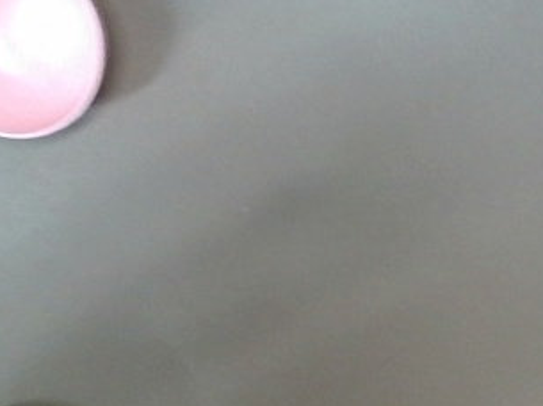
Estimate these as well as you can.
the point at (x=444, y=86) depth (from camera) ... 20 in
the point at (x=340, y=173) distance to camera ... 21 in
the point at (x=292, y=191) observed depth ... 22 in
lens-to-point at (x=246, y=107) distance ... 21 in
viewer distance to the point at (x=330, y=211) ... 22 in
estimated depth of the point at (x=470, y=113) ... 20 in
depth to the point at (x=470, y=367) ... 22 in
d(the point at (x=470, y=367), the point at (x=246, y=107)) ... 11 in
